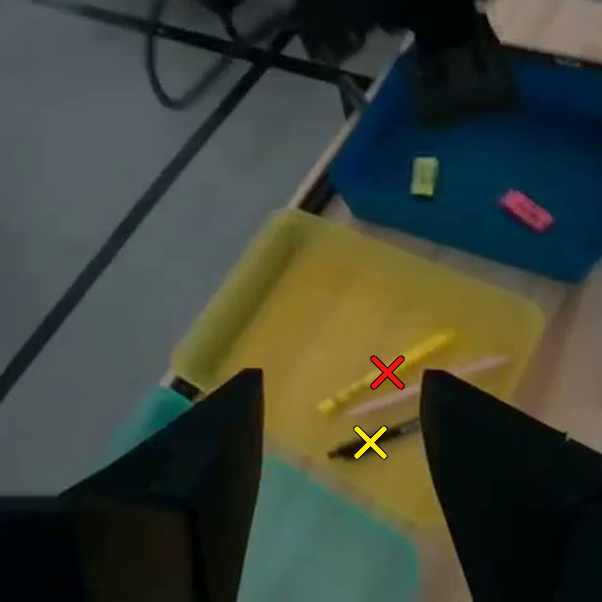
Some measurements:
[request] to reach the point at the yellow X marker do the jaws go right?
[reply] yes
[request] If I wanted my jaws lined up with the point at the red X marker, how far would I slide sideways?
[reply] 6.1 cm to the right
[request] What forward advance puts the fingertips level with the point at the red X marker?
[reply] 32.6 cm
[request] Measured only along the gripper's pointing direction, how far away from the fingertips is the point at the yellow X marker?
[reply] 28.6 cm
